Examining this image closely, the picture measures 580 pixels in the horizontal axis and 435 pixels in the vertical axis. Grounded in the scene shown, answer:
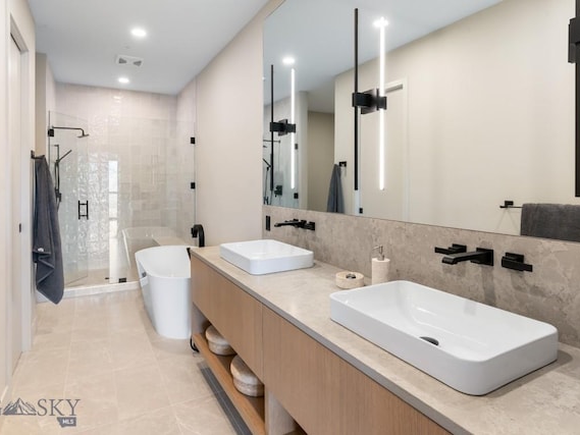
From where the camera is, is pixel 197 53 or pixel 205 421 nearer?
pixel 205 421

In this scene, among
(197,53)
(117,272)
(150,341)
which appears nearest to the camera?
(150,341)

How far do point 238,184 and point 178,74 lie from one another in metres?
2.02

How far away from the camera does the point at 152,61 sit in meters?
3.87

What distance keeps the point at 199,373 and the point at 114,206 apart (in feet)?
9.35

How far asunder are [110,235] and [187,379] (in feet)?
9.05

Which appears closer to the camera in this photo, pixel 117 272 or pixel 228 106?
pixel 228 106

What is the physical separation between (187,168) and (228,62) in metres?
1.68

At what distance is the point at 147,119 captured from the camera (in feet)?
15.3

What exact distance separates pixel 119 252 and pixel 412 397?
14.6 feet

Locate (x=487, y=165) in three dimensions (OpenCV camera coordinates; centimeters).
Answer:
(71, -19, 130)

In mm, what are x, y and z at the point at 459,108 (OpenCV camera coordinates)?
(654, -423, 1392)

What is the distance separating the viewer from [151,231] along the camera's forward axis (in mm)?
4691

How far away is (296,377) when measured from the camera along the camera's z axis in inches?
48.7

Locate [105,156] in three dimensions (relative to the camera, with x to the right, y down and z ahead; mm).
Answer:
(-2322, -770, 4422)

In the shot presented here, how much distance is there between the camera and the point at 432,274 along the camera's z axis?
1.45 meters

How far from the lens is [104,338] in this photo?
3.00 metres

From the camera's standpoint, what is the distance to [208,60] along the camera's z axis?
3.85 meters

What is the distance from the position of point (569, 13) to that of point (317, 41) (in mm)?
1369

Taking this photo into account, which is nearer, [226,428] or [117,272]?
[226,428]

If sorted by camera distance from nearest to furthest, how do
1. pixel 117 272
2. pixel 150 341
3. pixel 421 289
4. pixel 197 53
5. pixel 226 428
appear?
1. pixel 421 289
2. pixel 226 428
3. pixel 150 341
4. pixel 197 53
5. pixel 117 272

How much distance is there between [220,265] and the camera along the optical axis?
6.70ft

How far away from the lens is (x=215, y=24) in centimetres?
301
